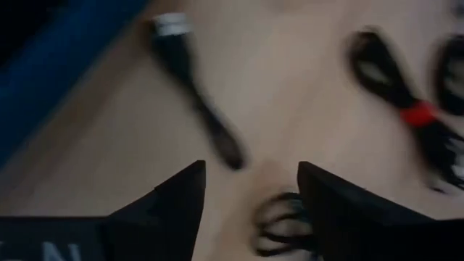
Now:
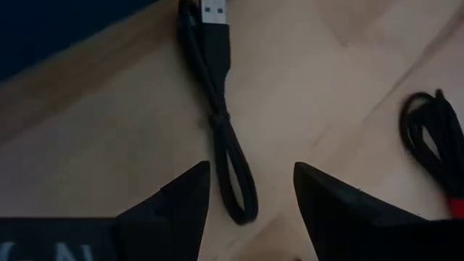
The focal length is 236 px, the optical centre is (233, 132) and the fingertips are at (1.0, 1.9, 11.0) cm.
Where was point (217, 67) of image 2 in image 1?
[183, 69]
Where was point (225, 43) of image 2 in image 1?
[183, 48]
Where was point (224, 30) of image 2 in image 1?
[176, 40]
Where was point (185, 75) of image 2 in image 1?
[166, 78]
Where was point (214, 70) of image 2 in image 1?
[183, 70]
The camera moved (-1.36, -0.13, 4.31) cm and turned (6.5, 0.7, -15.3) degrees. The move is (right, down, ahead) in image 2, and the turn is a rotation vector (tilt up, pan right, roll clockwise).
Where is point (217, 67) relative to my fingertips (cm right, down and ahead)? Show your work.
In image 1: (183, 69)
Lens distortion: small, but the shift is too small to rely on once the turn is undone
Depth by eye ≈ 11.4 cm
Right of the camera = (x − centre x) × depth ÷ focal length = (217 − 233) × 11.4 ÷ 236 = -0.8 cm
Down from the camera = (y − centre y) × depth ÷ focal length = (67 − 132) × 11.4 ÷ 236 = -3.1 cm
From the fingertips = (right, down, depth) − fingertips = (-0.8, -3.1, 11.4) − (1.0, 1.9, 11.0) = (-1.8, -5.0, 0.4) cm
Between the fingers? no
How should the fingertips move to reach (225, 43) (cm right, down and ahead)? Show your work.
In image 1: (183, 48)
Lens distortion: small
Without the rotation = (183, 48) rotated by (-6.5, -0.7, 15.3) degrees = (202, 67)
Disparity in y = 67 − 43 = 24 px
Pixels from centre = 67 − 132 = -65 px
Depth = (focal length × move down − pixels from centre × move ahead) ÷ disparity = (236 × (-0.13) − (-65) × 4.31) ÷ 24 = (-30.68 − (-280.15)) ÷ 24 = 249.47 ÷ 24 = 10.4 cm
Right of the camera = (x − centre x) × depth ÷ focal length = (225 − 233) × 10.4 ÷ 236 = -0.4 cm
Down from the camera = (y − centre y) × depth ÷ focal length = (43 − 132) × 10.4 ÷ 236 = -3.9 cm
From the fingertips = (right, down, depth) − fingertips = (-0.4, -3.9, 10.4) − (1.0, 1.9, 11.0) = (-1.4, -5.8, -0.6) cm
Between the fingers? no
